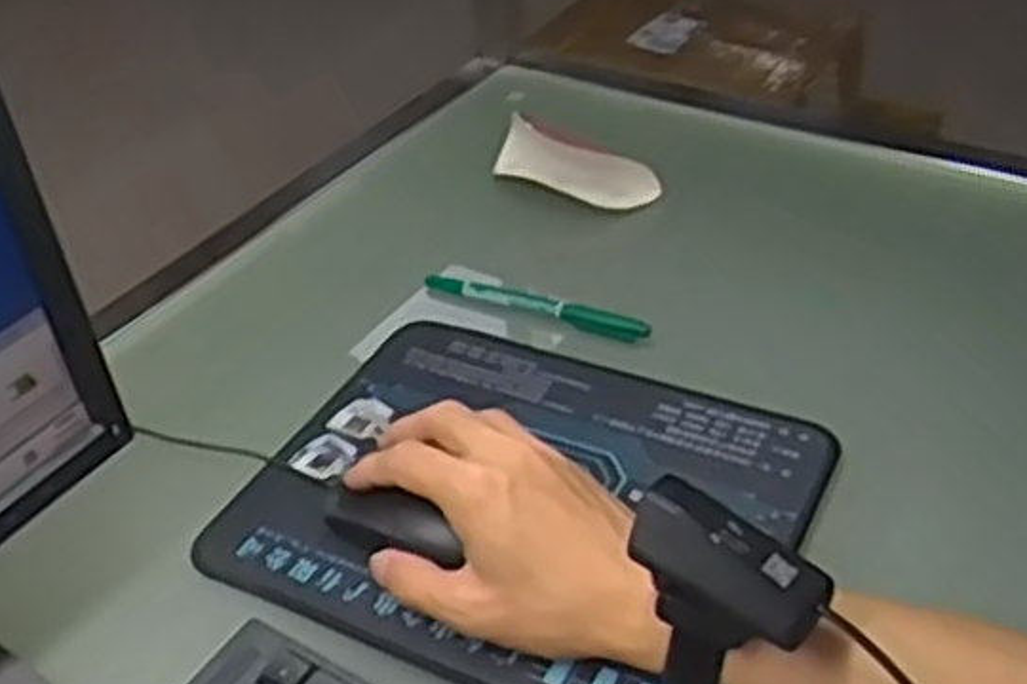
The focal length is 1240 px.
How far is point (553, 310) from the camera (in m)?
0.708
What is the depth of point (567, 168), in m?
0.793
